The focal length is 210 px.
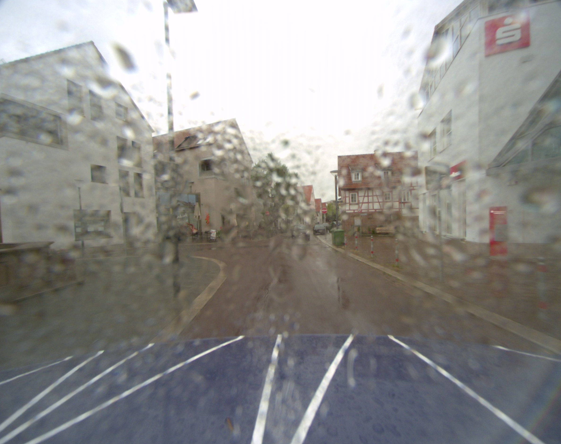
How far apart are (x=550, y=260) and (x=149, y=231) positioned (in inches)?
1038

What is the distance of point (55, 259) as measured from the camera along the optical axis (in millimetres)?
6850

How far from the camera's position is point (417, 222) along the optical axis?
23815 millimetres

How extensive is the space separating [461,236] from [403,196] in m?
18.6

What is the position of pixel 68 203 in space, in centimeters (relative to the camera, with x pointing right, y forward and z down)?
(-1528, 1554, -129)

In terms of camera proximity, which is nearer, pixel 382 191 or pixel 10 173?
pixel 10 173

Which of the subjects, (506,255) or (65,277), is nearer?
(65,277)

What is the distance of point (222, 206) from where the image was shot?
26774mm

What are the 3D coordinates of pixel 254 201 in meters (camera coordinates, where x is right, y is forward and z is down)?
(-4.84, 40.18, -3.82)

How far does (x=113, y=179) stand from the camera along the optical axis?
60.5 ft

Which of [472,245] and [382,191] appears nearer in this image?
[472,245]

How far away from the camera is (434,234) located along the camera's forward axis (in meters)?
13.6

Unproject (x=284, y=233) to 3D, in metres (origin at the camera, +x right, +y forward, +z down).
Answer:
(0.57, 34.20, 1.89)

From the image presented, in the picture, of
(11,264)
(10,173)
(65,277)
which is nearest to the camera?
(11,264)

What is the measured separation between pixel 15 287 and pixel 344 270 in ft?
28.4

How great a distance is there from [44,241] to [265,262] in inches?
623

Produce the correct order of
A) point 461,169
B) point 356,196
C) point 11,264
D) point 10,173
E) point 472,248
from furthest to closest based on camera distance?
point 356,196 → point 10,173 → point 461,169 → point 472,248 → point 11,264

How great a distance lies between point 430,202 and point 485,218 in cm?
612

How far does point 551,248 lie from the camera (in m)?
7.33

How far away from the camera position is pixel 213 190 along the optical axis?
25660 millimetres

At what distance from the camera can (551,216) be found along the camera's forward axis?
24.0 feet

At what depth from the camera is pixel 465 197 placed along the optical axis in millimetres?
9475

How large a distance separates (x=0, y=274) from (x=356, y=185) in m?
26.9
